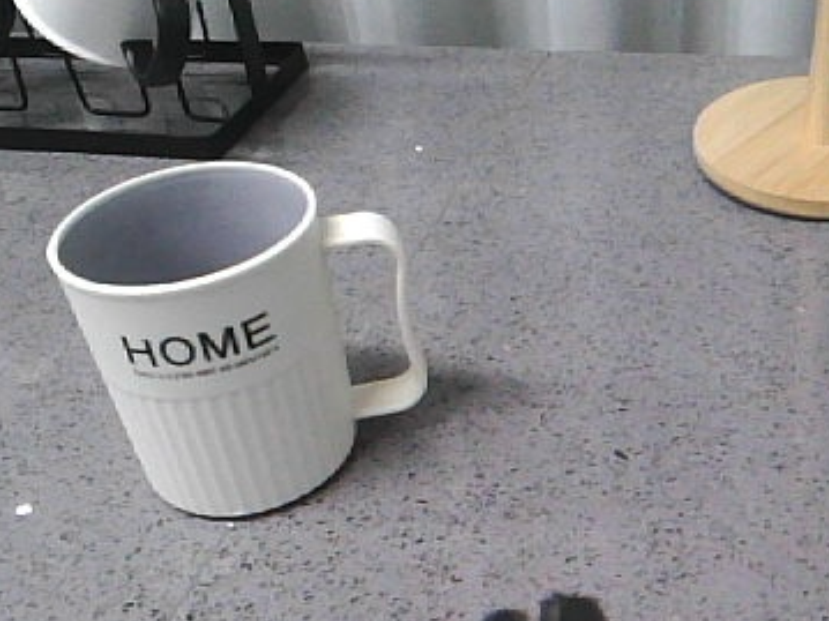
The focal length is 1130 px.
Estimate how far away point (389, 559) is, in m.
0.365
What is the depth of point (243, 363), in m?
0.345
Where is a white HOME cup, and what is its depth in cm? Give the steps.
Location: (202, 416)
Opposite edges: (185, 166), (328, 477)
Size in pixels = sqrt((328 - 185)^2 + (477 - 166)^2) = 342 px
Actual size: about 11.5 cm
Depth = focal length * actual size / size in pixels = 1130 * 11.5 / 342 = 38.0 cm
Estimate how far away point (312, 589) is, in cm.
35.8
